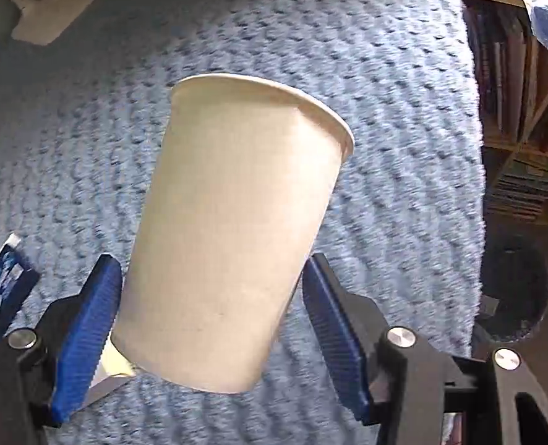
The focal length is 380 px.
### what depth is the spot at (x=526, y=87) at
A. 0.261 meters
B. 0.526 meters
B

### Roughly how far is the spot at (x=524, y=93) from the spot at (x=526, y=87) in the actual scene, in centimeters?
1.8 centimeters

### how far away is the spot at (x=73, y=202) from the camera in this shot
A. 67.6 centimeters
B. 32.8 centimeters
B

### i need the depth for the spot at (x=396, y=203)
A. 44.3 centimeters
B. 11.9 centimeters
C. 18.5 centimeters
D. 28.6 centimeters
D

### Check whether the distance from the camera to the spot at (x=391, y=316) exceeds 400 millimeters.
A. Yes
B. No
B

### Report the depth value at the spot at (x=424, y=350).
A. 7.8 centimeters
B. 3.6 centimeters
A

